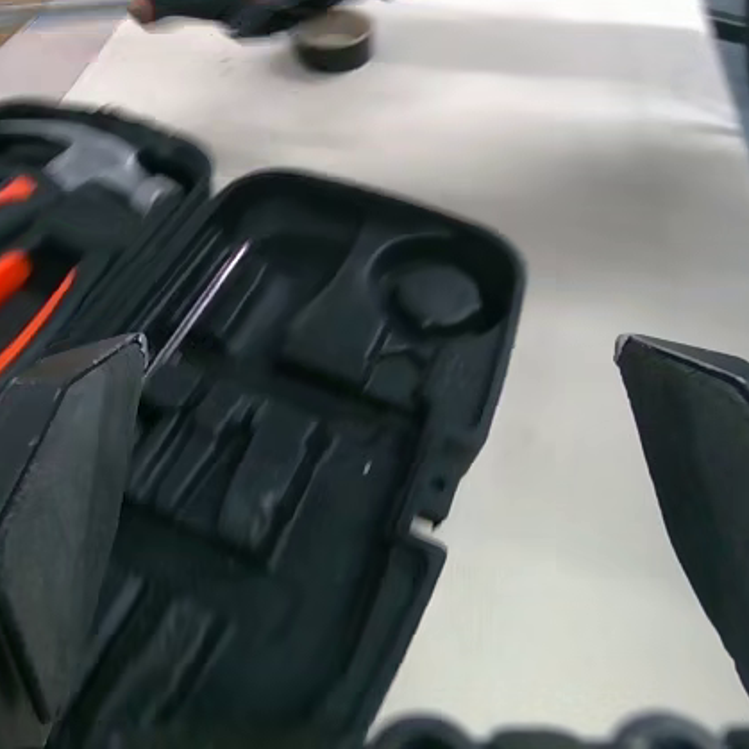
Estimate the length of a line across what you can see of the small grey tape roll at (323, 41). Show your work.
Physical size ≈ 4.8 cm
Endpoints: (292, 41), (372, 41)
Apparent size = 372 - 292 = 80 px
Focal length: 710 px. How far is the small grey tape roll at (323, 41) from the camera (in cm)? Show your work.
Depth = focal length * physical size / apparent size = 710 * 4.8 / 80 = 42.6 cm
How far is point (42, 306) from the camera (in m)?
0.279
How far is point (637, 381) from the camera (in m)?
0.100
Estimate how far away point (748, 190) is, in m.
0.349
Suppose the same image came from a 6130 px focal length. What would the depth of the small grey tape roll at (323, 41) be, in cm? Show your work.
Depth = focal length * physical size / apparent size = 6130 * 4.8 / 80 = 367.8 cm
